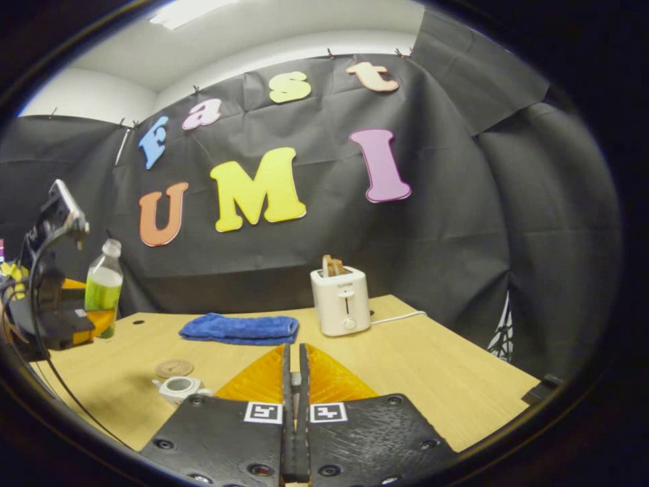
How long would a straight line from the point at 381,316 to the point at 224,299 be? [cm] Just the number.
54.7
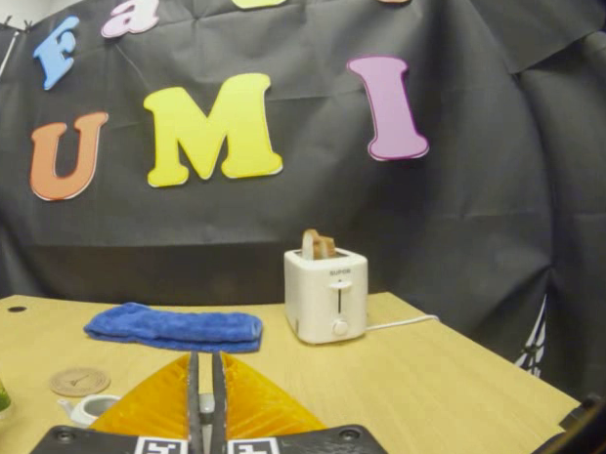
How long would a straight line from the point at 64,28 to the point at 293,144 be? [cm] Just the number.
117.1
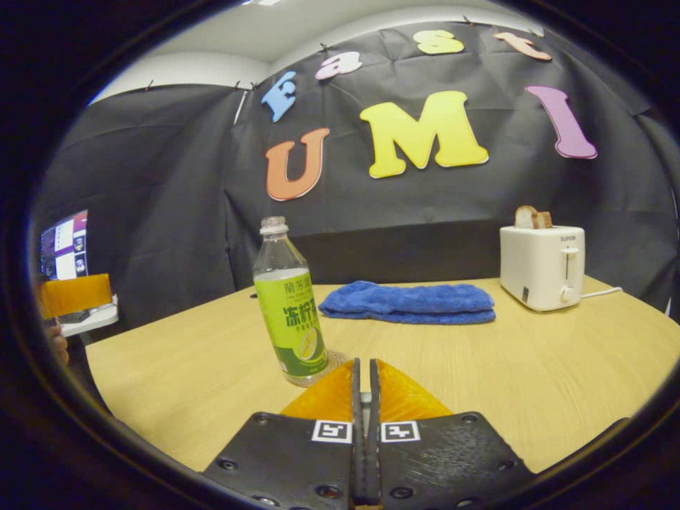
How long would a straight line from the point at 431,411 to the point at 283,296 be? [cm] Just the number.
16.5
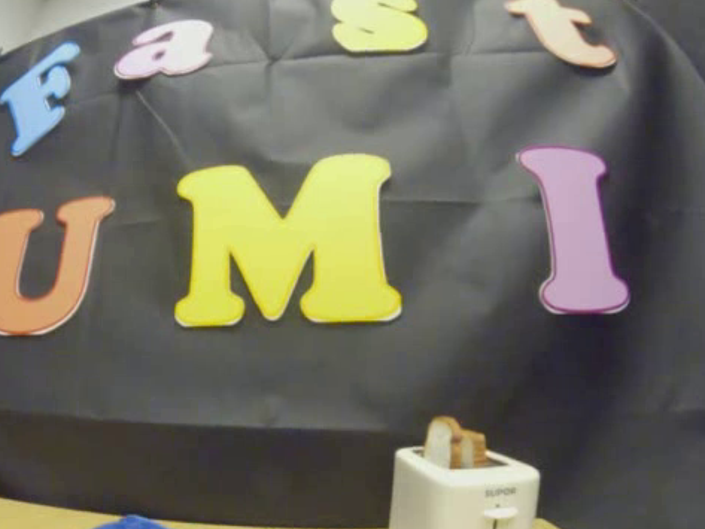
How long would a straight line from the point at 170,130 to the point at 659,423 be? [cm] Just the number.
103.3
